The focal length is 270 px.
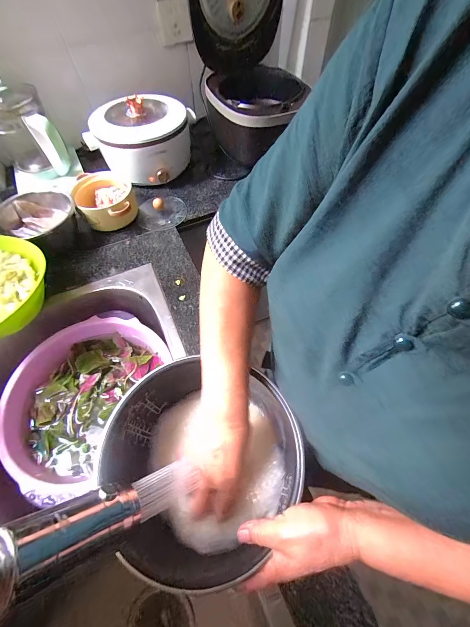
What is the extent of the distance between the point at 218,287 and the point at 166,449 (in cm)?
28.1

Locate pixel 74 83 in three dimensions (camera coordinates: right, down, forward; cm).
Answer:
(-50.5, -72.3, 83.5)

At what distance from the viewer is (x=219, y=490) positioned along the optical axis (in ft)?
1.076

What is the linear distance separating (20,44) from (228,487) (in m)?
1.118

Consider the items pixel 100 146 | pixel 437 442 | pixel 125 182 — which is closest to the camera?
pixel 437 442

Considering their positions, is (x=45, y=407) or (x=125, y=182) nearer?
(x=45, y=407)

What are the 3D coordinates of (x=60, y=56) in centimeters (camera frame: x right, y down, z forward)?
(-46.7, -68.6, 70.8)

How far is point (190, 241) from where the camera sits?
67.4cm

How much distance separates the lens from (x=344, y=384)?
221mm

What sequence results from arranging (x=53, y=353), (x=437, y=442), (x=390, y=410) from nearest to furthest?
1. (x=437, y=442)
2. (x=390, y=410)
3. (x=53, y=353)

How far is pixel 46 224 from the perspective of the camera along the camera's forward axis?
25.81 inches

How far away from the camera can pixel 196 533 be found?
1.111ft

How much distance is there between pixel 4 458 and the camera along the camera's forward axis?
1.505 ft

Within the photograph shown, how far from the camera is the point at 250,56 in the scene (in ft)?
2.795

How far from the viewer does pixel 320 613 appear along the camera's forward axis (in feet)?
1.148

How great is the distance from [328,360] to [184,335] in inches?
14.03

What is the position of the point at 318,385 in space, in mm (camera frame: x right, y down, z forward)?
(78, 67, 247)

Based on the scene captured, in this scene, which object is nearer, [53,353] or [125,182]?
[53,353]

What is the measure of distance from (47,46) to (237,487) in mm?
1073

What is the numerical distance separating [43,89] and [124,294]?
31.94 inches

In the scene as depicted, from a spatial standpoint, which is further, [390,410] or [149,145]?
[149,145]

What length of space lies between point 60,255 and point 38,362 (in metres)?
0.238

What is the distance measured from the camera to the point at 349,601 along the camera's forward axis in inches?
14.02
